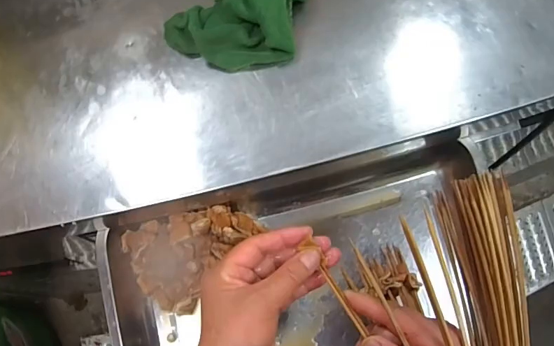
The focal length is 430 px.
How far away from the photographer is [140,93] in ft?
1.243

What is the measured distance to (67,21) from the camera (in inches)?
16.13

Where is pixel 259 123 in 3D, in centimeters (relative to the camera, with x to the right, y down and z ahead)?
(-1.5, -4.3, 36.8)

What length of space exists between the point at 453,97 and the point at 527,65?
0.108m

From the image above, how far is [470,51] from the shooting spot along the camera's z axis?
385mm

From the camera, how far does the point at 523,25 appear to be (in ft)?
1.314

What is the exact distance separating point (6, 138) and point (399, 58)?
39.1cm

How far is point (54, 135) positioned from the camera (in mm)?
369

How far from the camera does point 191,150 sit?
14.35 inches

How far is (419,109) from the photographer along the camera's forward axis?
0.366 m

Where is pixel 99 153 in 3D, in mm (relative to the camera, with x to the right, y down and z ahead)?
(-158, -17, 363)

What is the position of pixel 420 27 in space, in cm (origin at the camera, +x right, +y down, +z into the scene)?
(14.6, -14.0, 39.5)

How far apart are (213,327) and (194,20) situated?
10.09 inches

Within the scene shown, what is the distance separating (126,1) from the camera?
1.350 feet

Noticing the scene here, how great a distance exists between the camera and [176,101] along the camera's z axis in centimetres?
37.6
